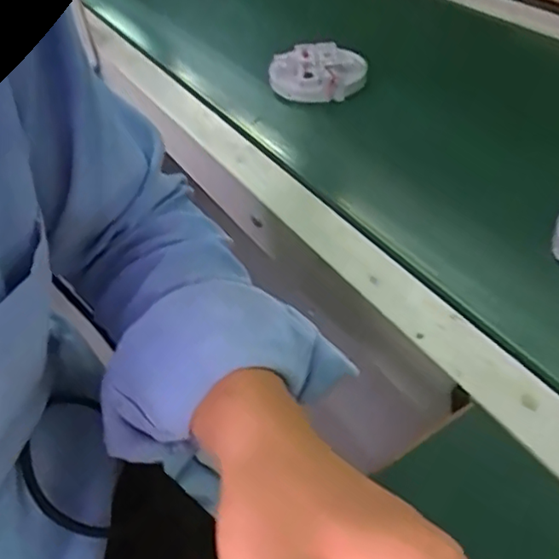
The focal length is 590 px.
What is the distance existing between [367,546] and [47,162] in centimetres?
21.8

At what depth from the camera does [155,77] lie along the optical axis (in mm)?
642

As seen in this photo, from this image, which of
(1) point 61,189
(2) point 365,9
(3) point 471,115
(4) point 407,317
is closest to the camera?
(1) point 61,189

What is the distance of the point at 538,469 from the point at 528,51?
581mm

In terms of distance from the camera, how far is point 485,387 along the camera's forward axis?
1.112 ft

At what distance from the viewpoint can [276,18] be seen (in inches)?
49.11

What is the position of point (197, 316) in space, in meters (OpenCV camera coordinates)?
(-0.042, 0.019, 0.298)

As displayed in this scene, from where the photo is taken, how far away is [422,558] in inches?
7.48

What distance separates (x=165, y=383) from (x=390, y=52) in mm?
910

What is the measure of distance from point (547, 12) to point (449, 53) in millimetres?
167

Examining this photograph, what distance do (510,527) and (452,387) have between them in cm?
8.3

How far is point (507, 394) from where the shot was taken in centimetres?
33.4

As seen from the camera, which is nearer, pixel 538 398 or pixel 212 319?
pixel 212 319

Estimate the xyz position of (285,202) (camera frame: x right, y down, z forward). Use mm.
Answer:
(5, -63, 477)

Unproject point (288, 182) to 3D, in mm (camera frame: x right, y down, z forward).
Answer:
(8, -83, 500)

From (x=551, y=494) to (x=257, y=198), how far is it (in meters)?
0.31

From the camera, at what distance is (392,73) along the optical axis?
1.05 m

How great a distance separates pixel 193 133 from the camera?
0.55m

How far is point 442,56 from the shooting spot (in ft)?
2.90

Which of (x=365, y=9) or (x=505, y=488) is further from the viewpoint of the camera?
(x=365, y=9)

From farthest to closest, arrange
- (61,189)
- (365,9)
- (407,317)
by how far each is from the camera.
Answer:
1. (365,9)
2. (407,317)
3. (61,189)

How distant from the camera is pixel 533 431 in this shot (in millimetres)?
317

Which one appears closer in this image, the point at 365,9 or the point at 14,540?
the point at 14,540
